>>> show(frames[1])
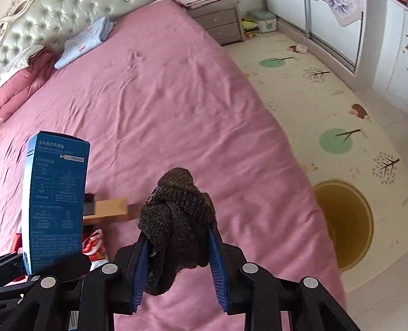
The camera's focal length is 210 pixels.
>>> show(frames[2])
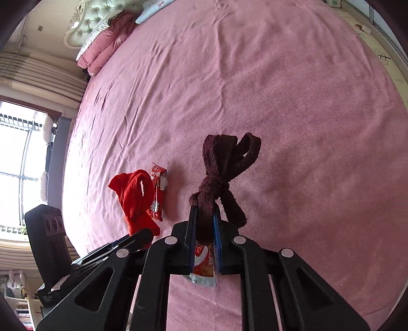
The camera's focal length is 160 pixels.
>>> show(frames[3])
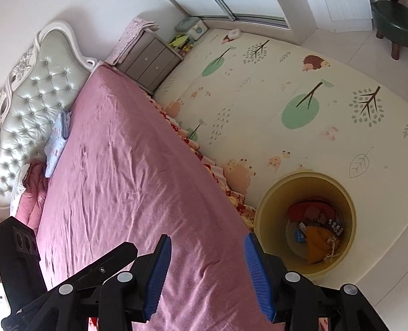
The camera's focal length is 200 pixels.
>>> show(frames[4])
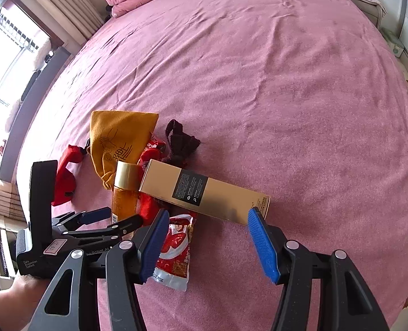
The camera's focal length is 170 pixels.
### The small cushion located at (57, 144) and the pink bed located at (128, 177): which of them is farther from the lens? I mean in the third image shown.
the small cushion

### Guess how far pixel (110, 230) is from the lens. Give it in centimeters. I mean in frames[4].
15.6 cm

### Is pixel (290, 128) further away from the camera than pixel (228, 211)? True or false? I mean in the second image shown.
true

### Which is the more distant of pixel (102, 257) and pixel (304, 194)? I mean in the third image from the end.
pixel (304, 194)

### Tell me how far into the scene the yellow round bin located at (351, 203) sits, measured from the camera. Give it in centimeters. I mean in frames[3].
39.7 cm

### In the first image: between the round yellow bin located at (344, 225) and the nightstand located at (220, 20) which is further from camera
the nightstand

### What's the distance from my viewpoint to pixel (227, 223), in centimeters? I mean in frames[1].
33.0 cm

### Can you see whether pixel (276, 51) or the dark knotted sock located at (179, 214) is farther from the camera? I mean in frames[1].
pixel (276, 51)

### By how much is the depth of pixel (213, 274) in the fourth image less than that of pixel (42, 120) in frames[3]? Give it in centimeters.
125.5 cm

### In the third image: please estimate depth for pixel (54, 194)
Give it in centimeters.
113.4 cm

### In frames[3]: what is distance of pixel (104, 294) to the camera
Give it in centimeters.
6.5 cm

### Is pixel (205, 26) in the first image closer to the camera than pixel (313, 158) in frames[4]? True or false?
false

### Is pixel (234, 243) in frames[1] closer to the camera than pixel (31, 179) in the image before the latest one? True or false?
true

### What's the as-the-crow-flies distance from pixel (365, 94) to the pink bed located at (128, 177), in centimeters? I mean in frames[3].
101.2 cm

